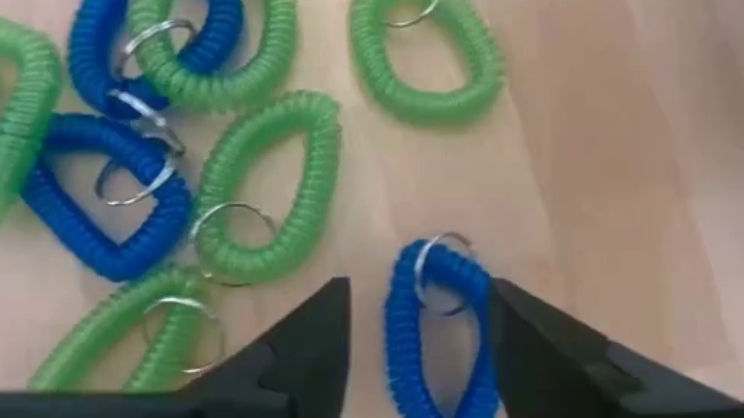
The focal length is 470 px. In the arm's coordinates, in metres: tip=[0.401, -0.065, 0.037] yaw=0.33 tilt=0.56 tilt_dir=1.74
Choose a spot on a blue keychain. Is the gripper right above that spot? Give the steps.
Blue keychain: pixel (442, 350)
Spot straight below the gripper: (401, 316)
Gap right in the picture ≈ 0.014 m
Gap up in the picture ≈ -0.010 m
Picture right, in the arm's axes = (cos(yaw), sin(yaw)) = (cos(0.33), sin(0.33)) = (0.946, 0.324)
Picture up, in the arm's axes = (-sin(yaw), cos(yaw)) = (-0.324, 0.946)
Move = gap right × picture right + gap up × picture up = 0.014 × (0.946, 0.324) + (-0.010) × (-0.324, 0.946) = (0.016, -0.005) m
Target = tip + move = (0.401, -0.065) + (0.016, -0.005) = (0.417, -0.070) m
Length of the move = √(0.016² + (-0.005)²) = 0.017 m
Lined up (within 0.02 m)? 0.017 < 0.02, so yes
